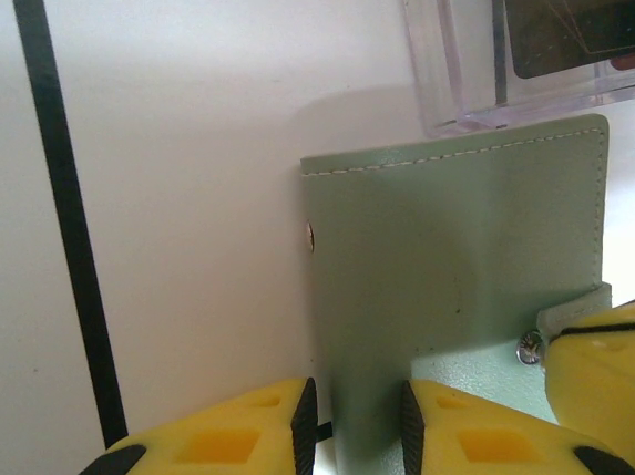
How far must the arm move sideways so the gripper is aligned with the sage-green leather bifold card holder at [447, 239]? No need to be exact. right: 2 cm
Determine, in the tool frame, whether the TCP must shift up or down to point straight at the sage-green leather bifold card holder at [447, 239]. up
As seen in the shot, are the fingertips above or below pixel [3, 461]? above
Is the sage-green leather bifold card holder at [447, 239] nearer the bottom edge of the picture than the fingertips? no
